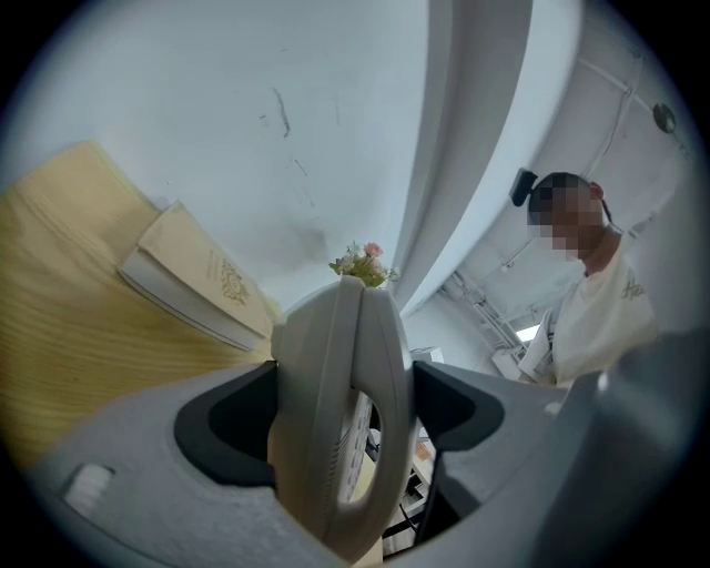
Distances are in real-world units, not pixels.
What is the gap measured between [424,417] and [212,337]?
249 millimetres

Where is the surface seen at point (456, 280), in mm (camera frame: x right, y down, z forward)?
(1954, -31, 2888)

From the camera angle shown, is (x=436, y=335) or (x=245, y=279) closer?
(x=245, y=279)

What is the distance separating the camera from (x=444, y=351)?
2.94m

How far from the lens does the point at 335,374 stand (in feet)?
0.22

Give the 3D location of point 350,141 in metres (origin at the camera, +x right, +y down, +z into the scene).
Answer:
(-0.007, -0.296, 0.293)

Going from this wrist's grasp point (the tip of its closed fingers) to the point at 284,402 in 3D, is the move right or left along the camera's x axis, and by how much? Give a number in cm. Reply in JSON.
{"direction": "left", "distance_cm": 4.3}

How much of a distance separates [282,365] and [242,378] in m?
0.02

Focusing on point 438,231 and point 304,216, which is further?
point 438,231

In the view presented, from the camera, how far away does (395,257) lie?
3.044 ft

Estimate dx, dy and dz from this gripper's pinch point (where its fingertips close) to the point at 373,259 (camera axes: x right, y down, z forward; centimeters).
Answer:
(4.3, -11.1, 31.2)

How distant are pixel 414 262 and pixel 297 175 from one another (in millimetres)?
912

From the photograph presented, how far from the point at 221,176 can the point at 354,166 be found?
280mm

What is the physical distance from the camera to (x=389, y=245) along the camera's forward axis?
0.77m

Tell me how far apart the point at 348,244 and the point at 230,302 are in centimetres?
43.4

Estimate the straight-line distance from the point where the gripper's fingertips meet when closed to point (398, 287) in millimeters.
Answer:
1412

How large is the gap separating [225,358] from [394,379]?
23.4cm

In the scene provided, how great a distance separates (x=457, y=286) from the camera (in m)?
2.93

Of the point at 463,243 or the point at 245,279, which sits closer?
the point at 245,279

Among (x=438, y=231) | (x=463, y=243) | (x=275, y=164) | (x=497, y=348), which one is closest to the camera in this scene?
(x=275, y=164)

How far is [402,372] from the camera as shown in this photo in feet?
0.22

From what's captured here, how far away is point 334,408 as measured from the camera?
6.2 centimetres

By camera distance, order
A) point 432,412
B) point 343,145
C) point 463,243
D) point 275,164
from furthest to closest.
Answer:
point 463,243
point 343,145
point 275,164
point 432,412

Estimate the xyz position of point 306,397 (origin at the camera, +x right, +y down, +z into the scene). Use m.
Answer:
(-0.022, 0.055, 0.069)

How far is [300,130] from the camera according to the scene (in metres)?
0.23

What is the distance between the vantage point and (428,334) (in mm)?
3116

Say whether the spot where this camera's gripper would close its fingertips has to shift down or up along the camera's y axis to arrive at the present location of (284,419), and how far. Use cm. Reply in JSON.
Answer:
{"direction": "down", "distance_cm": 1.9}
